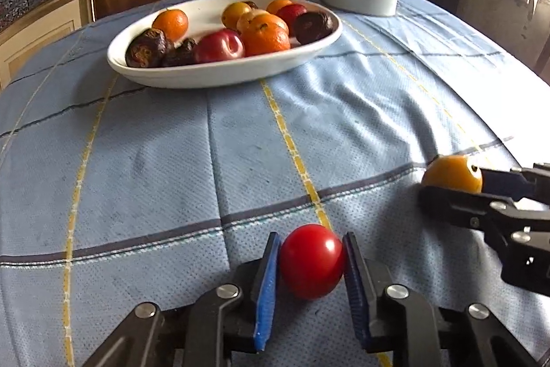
### Numbering the items starting from the image's right edge, which gets number 1, the orange fruit at pixel (451, 173) or the red round fruit at pixel (311, 260)?
The orange fruit.

### Which side of the frame, left or right, would you cut away to lose the red round fruit at pixel (311, 260) while keeping the orange fruit at pixel (451, 173)?
Left.

### If the items were listed from top to bottom as they appear in the image, would the red round fruit at pixel (311, 260) come after the orange fruit at pixel (451, 173)?
Yes.

